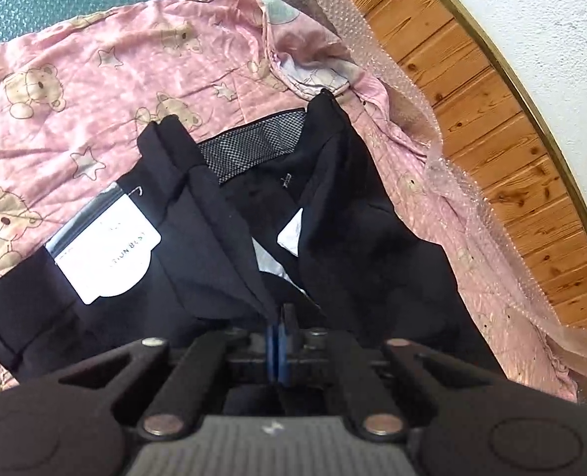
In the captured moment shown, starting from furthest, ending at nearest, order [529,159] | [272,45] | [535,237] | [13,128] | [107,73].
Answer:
1. [535,237]
2. [529,159]
3. [272,45]
4. [107,73]
5. [13,128]

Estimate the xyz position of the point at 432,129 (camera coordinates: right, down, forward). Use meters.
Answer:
(0.198, -0.153, 0.483)

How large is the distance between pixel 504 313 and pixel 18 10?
845 mm

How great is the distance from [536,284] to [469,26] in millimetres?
506

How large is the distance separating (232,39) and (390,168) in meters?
0.279

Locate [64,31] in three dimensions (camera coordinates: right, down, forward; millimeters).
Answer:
(-213, -195, 259)

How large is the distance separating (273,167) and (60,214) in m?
0.206

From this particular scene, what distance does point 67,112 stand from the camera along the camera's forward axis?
24.4 centimetres

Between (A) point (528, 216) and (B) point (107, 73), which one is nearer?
(B) point (107, 73)

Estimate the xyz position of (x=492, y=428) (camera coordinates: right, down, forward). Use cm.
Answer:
(3.7, 3.5, 5.5)

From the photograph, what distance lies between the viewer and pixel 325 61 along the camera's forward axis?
49.6 cm

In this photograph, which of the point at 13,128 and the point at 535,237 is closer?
the point at 13,128

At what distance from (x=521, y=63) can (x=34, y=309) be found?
2.070 feet

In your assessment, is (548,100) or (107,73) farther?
(548,100)

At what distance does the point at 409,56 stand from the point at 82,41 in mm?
448

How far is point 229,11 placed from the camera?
41.3cm

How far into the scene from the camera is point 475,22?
0.422m

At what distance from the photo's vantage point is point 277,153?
371 millimetres

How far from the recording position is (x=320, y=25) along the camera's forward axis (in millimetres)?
442

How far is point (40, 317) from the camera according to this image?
6.77 inches

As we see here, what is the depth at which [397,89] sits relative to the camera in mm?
452

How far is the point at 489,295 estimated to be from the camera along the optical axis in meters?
0.584

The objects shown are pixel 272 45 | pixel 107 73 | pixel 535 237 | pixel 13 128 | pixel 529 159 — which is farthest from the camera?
pixel 535 237
